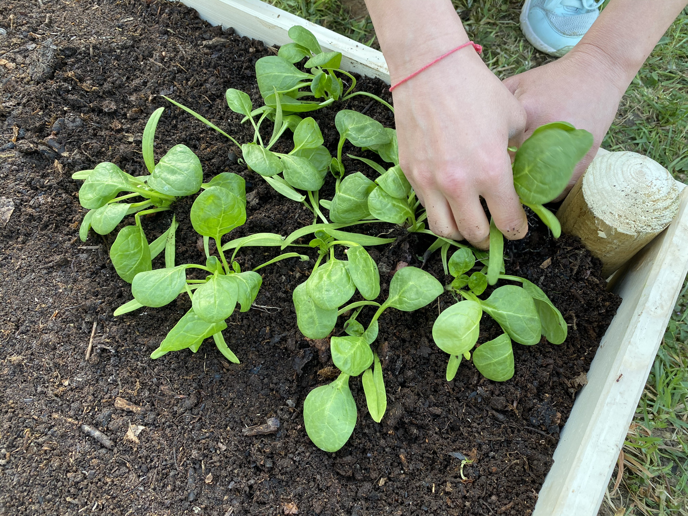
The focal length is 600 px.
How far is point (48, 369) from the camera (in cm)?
42.5
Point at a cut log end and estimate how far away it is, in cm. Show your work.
Position in the image: (620, 206)
Opposite edges: (583, 241), (662, 167)
Size in pixels = √((662 - 583)² + (241 - 167)²) = 108 px
True size ≈ 6.7 cm
Depth = focal length × true size / size in pixels = 600 × 6.7 / 108 = 37.2 cm
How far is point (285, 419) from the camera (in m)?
0.412
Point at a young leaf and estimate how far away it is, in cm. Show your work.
Position in the image: (548, 161)
Opposite edges: (519, 196), (574, 128)
Size in pixels = √((574 - 519)² + (196 - 128)²) = 87 px
True size ≈ 4.7 cm
Depth = focal length × true size / size in pixels = 600 × 4.7 / 87 = 32.4 cm
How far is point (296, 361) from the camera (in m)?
0.428
